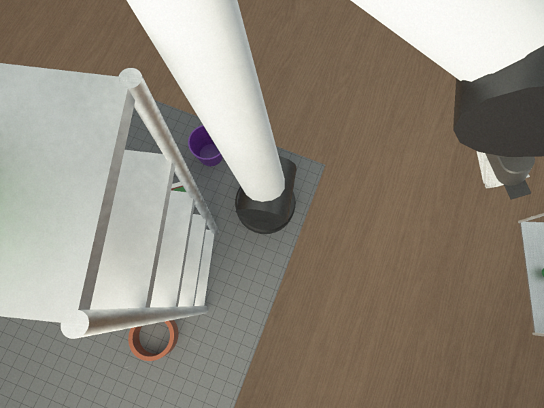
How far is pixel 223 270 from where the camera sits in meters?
0.87

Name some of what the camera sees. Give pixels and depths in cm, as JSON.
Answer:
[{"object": "cup", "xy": [204, 147], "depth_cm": 94.2}]

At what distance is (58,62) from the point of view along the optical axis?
2024mm

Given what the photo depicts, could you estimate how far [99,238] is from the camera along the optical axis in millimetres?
263

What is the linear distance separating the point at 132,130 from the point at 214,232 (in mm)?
338

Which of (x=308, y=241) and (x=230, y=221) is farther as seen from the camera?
(x=308, y=241)

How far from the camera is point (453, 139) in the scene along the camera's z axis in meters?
2.00

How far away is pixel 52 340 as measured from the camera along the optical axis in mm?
821

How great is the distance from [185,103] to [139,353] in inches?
58.40

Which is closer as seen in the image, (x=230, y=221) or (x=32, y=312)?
(x=32, y=312)

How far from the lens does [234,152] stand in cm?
51.0

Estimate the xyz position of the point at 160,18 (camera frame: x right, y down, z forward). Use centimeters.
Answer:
(-8.2, -13.6, 28.1)

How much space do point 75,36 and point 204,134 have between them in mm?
1647

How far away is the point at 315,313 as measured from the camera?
1756mm

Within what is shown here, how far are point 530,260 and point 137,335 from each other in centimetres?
184.5

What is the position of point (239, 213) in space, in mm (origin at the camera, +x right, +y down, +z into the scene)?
(-67, 19, 779)

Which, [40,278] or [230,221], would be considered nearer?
[40,278]

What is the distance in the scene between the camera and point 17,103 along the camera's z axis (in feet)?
0.91
